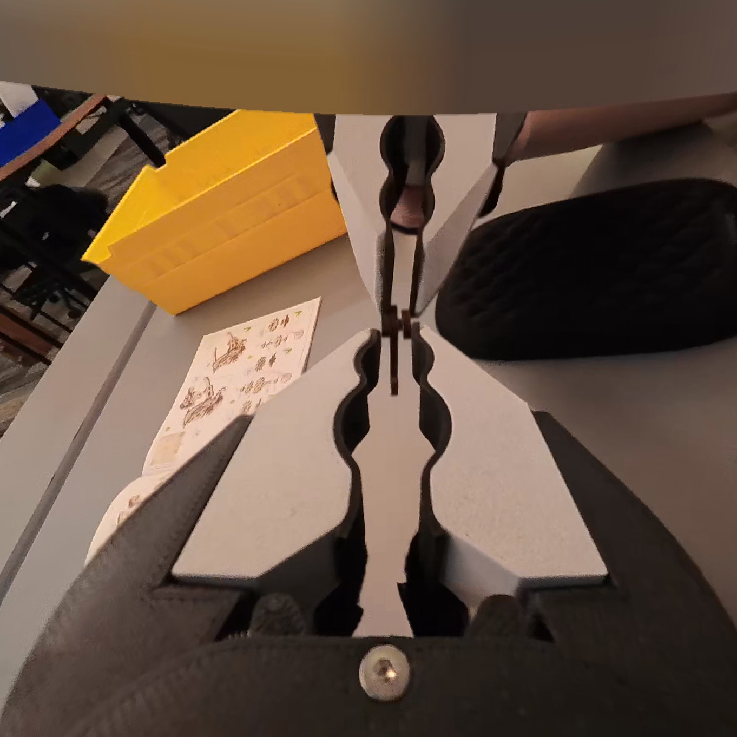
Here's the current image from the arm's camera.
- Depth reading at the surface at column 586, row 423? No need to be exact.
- 21 centimeters
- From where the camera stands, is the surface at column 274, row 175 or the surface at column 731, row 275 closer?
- the surface at column 731, row 275
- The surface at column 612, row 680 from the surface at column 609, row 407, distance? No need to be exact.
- 19 centimeters
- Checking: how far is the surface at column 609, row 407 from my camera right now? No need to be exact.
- 21 centimeters
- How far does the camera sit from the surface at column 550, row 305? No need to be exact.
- 24 centimeters
